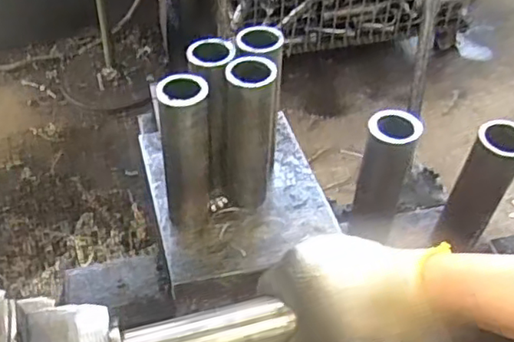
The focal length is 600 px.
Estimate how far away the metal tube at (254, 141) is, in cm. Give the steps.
Edges: (251, 55), (251, 208)
Actual size ≈ 15.4 cm
Size in pixels = 208 − 55 = 153 px
Distance = focal length × actual size ÷ size in pixels = 600 × 15.4 ÷ 153 = 60.4 cm
